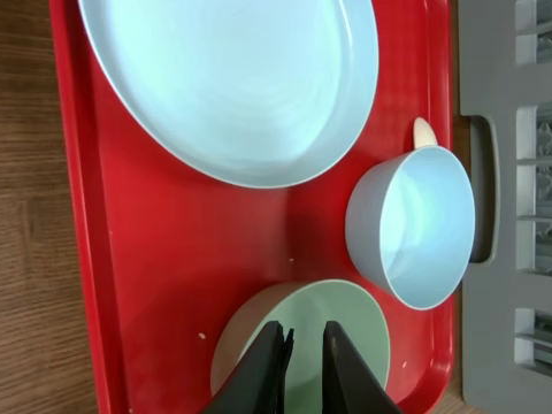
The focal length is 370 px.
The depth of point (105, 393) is 18cm.
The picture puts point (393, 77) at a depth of 30cm.
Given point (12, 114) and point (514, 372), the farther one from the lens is point (514, 372).
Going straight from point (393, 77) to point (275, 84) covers 12cm.
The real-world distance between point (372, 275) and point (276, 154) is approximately 11cm.
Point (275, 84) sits 24cm from the camera.
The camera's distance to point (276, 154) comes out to 24cm.
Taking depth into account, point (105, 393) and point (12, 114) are 13cm apart.
